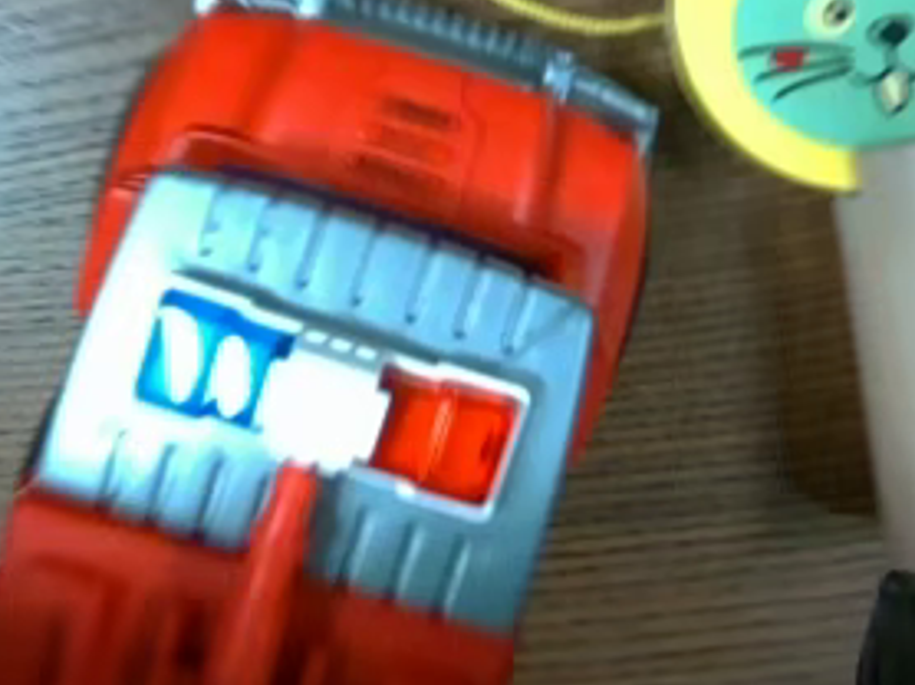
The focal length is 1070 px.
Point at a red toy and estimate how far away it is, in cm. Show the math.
Pixel: (360, 288)
Opposite edges: (62, 385), (542, 527)
Span in the image = √((542 − 62)² + (527 − 385)²) = 501 px
Real span ≈ 4.0 cm
Depth = focal length × real span / span in the image = 1070 × 4.0 / 501 = 8.5 cm
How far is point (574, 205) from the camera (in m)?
0.097
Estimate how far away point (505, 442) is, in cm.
8.2
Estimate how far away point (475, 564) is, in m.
0.085
